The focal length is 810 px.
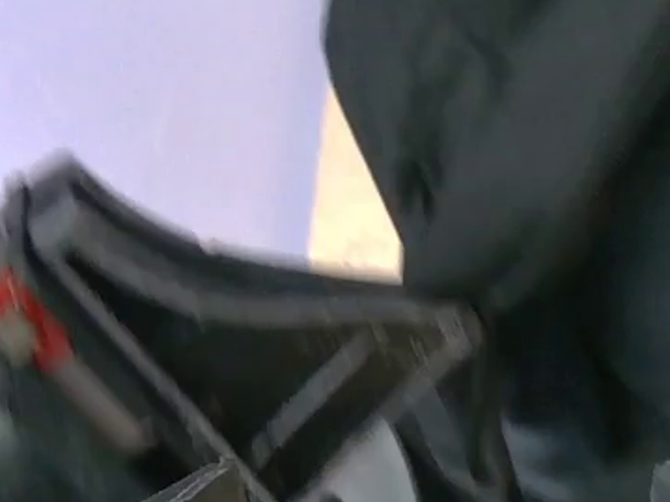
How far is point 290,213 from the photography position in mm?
713

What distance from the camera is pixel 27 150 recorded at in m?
0.62

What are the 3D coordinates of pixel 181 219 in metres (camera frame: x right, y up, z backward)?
(-0.119, 0.025, -0.674)

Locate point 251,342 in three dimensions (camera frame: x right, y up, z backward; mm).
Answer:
(-20, -23, -206)

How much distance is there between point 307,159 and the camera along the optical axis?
713 mm

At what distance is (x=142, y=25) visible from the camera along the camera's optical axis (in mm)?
643

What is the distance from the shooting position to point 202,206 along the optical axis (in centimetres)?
68.0

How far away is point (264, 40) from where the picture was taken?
2.247 feet

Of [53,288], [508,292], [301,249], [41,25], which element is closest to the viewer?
[53,288]

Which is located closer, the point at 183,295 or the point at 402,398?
the point at 183,295

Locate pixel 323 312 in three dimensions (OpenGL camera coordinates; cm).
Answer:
(-0.2, -1.6, -21.4)

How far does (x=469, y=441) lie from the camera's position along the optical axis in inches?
10.34

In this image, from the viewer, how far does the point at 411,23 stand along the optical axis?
0.41 metres

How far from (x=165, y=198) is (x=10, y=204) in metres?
0.48

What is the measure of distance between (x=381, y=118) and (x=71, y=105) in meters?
0.28

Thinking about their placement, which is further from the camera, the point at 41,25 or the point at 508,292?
the point at 41,25

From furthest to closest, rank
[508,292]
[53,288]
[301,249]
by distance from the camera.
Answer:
1. [301,249]
2. [508,292]
3. [53,288]

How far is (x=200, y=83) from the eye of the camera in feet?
2.19

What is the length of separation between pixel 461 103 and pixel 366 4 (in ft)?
0.32

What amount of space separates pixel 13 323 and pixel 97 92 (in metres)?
0.49

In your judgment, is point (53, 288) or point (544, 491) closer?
point (53, 288)

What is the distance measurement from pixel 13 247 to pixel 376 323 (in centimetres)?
9.3

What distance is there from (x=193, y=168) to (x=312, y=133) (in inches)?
4.22
